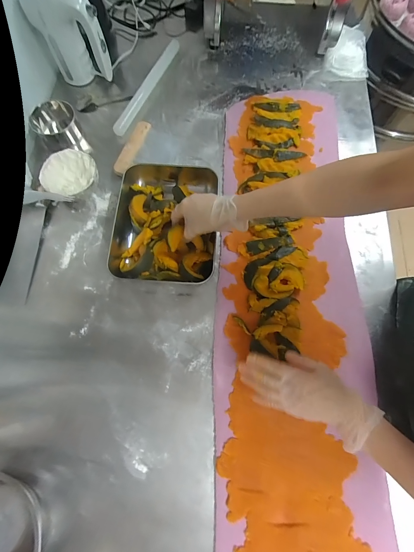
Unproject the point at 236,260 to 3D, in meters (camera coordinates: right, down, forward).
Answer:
(0.059, -0.031, 0.526)

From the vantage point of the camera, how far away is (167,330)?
0.489 metres

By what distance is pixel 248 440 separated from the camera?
42.9 cm

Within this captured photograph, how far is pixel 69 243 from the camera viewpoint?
1.760 feet

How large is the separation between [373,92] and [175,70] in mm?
665

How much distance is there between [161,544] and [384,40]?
127.7cm

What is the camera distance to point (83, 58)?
0.629 m

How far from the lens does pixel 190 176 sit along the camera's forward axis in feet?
1.845

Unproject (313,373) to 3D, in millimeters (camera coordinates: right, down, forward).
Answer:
(153, 140, 380)

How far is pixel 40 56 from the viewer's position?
618mm

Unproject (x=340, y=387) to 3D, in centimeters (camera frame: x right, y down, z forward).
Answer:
(18.4, 15.4, 36.5)

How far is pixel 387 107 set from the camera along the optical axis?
2.935 feet

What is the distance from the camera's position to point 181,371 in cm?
46.8

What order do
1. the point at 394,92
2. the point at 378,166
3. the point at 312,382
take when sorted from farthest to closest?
the point at 394,92 > the point at 312,382 > the point at 378,166

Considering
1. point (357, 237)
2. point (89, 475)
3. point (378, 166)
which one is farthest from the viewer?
point (357, 237)

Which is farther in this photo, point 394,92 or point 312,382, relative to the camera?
point 394,92

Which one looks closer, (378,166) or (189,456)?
(378,166)

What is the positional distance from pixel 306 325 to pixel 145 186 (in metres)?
0.432

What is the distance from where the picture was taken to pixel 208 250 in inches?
20.56

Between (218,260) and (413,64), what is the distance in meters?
0.805

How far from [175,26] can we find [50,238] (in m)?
0.708

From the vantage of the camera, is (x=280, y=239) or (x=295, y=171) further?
(x=295, y=171)

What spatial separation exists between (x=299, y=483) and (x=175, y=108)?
80.9 cm
